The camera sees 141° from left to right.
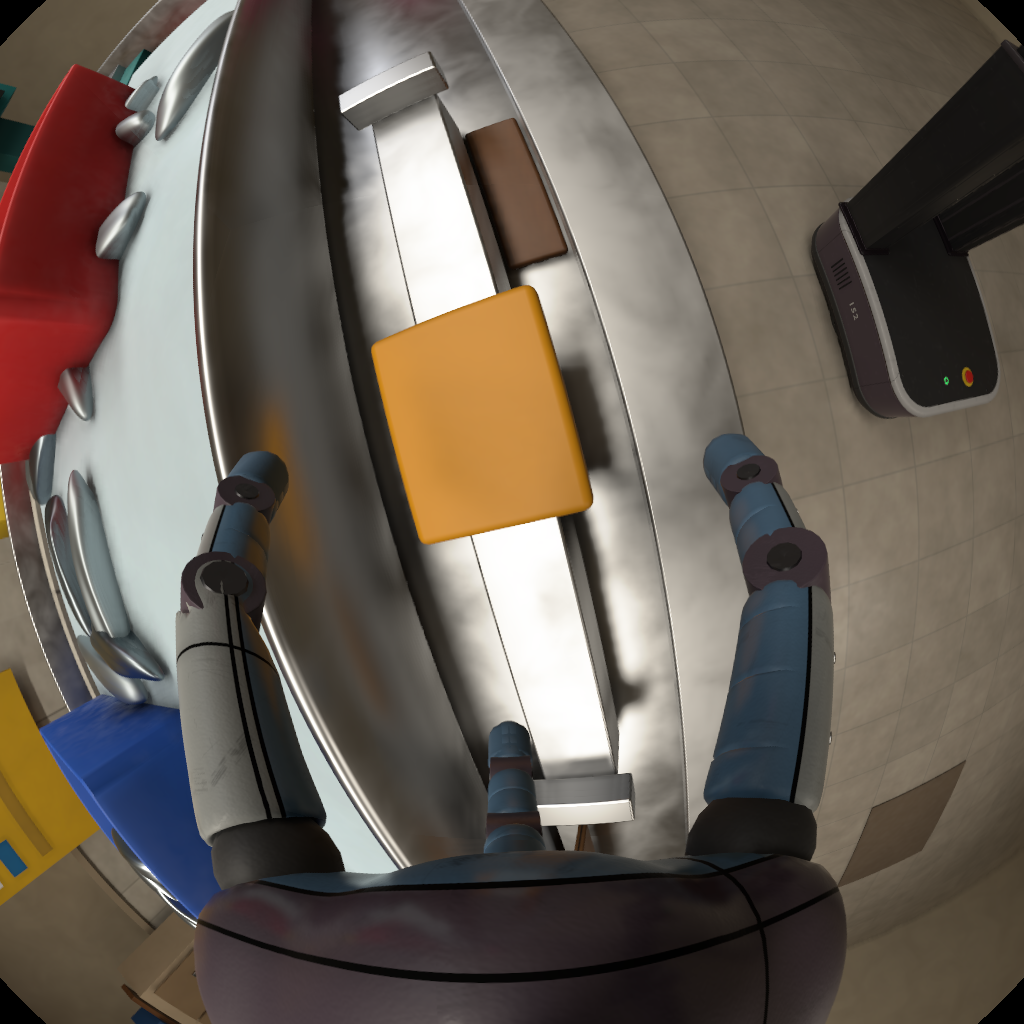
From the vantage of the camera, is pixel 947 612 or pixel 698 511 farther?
pixel 947 612

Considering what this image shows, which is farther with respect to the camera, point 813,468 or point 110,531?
point 813,468

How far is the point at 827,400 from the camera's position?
2.889 feet

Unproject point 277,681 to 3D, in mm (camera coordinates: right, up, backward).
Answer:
(-39, -28, -58)

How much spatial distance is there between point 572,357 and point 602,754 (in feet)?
0.816

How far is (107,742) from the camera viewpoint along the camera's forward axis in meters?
0.262

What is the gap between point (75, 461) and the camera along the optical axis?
0.340m

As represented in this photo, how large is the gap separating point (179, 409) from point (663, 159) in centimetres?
131.5

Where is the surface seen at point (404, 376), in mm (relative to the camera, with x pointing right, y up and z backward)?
(-53, 66, -193)

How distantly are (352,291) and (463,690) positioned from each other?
31.5 cm

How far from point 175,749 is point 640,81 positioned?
6.215 ft

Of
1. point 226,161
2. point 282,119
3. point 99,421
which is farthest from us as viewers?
point 99,421

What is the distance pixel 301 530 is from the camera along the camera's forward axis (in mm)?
200

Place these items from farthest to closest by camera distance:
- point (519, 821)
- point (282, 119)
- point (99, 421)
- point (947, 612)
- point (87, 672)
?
point (947, 612)
point (87, 672)
point (99, 421)
point (282, 119)
point (519, 821)

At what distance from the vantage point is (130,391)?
0.278 meters

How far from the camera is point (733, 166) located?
79.9 cm

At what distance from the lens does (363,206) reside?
0.250m

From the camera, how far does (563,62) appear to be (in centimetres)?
16.0

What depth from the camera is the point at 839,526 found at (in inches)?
36.55

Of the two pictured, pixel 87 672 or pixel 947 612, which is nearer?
pixel 87 672

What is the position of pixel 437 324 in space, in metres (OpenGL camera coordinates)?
(-0.036, 0.090, -0.184)

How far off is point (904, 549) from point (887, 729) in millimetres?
736

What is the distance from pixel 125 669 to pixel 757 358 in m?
1.376
